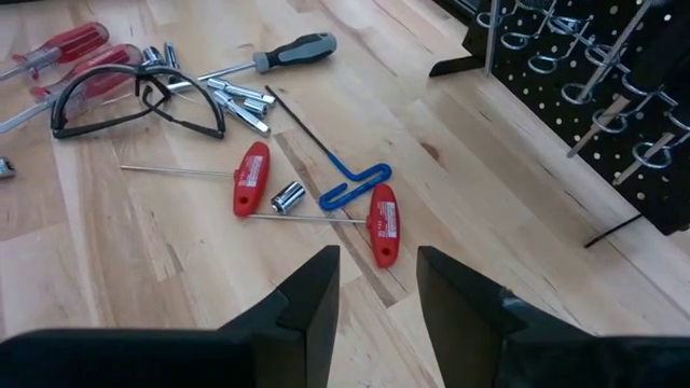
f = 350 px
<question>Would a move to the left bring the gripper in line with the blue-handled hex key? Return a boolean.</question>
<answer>true</answer>
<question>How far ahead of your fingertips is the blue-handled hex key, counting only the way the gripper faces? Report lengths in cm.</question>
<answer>18.9 cm</answer>
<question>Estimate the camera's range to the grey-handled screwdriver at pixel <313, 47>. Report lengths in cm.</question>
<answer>39.9 cm</answer>
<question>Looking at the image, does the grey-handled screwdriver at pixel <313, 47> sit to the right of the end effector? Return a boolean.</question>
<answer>false</answer>
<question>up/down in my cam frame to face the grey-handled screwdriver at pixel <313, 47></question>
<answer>up</answer>
